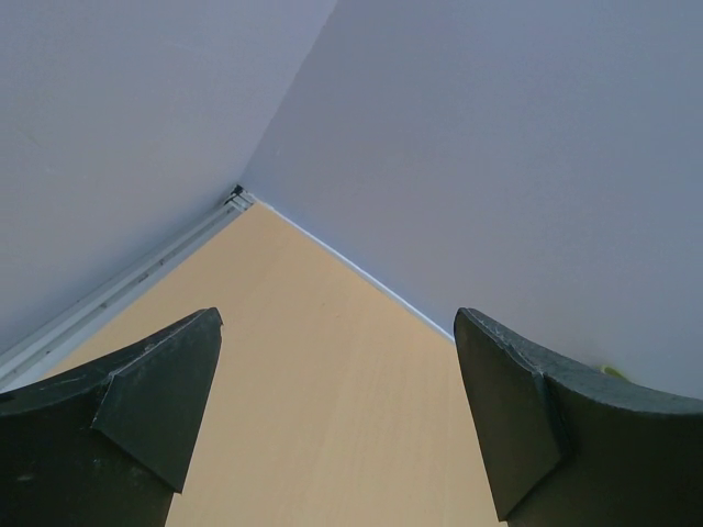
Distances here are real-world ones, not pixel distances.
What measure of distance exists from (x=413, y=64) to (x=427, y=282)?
1.394 feet

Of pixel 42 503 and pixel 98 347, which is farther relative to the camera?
pixel 98 347

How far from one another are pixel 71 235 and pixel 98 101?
0.150m

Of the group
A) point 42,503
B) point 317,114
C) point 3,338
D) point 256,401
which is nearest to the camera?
point 42,503

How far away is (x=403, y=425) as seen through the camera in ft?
2.180

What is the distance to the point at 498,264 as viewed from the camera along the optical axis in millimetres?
860

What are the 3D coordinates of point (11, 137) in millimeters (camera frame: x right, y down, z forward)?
(-218, -84, 270)

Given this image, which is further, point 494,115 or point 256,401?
point 494,115

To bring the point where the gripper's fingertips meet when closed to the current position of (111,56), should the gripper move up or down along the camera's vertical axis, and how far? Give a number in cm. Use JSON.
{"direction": "up", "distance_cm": 17.0}

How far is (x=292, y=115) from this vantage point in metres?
0.810

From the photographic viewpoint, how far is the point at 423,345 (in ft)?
2.788

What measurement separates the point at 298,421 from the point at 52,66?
17.89 inches

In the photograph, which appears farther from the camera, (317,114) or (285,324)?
(317,114)

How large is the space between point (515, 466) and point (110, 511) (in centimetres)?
8.6

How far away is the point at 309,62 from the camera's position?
75.5 cm

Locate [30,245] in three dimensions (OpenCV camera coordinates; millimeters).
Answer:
(-275, -21, 360)

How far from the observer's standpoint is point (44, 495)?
0.067m

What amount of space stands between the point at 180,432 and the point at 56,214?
0.340 m

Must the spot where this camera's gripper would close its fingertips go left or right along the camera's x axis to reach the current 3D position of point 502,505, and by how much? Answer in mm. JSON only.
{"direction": "right", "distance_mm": 43}

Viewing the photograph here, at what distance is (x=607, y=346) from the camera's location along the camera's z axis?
894 mm

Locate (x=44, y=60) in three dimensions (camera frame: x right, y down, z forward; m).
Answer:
(-0.187, -0.126, 0.256)

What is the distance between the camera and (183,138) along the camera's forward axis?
506 mm

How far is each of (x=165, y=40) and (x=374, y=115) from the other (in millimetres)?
475

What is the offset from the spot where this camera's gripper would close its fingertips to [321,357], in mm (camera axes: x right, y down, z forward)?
(-46, 119, 516)

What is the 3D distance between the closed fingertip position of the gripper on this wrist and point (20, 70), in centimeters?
24.9

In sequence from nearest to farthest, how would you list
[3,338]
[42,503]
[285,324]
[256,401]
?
[42,503] → [3,338] → [256,401] → [285,324]

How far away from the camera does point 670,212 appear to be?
739 millimetres
